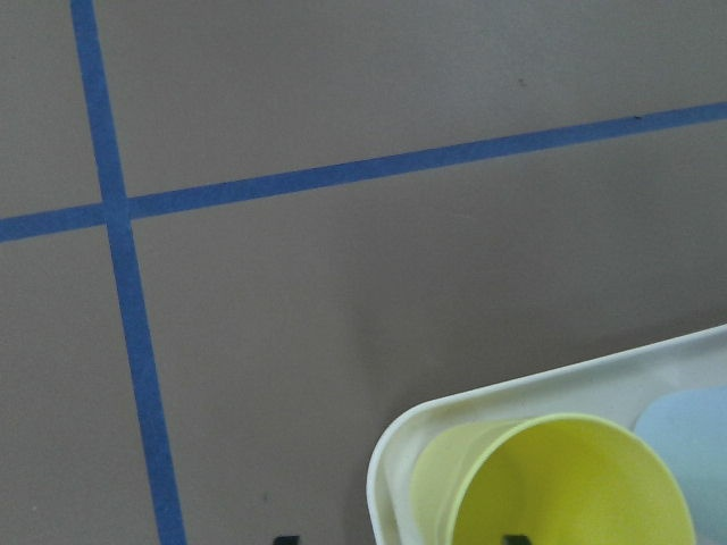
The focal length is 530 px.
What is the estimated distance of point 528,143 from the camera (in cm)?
26.9

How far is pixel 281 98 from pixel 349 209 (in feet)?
0.205

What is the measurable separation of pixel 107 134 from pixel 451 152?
6.26 inches

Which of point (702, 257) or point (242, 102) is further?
point (702, 257)

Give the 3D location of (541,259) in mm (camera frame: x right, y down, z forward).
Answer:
(86, -8, 257)

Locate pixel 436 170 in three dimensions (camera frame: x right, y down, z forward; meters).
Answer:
(0.035, -0.051, 0.257)

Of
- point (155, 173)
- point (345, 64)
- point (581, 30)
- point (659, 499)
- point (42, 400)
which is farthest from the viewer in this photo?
point (581, 30)

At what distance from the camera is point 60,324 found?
21.6 centimetres

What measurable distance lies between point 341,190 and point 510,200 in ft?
0.276

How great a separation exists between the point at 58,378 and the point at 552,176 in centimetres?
24.3

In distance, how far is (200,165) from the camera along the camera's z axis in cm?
23.8

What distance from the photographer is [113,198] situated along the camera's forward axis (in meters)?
0.229

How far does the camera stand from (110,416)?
0.213m

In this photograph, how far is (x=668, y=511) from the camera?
18.6 cm

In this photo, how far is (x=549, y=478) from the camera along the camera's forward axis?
220mm

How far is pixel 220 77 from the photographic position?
0.247m

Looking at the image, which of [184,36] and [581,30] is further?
[581,30]

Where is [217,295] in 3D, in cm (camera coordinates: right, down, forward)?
(-6.3, 0.9, 22.9)

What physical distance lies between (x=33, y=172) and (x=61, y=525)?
0.145m

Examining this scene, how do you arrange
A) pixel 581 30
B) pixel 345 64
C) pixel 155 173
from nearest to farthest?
1. pixel 155 173
2. pixel 345 64
3. pixel 581 30

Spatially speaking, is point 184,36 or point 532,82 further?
point 532,82

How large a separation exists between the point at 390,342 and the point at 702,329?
16.1 cm

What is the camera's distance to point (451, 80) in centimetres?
26.8
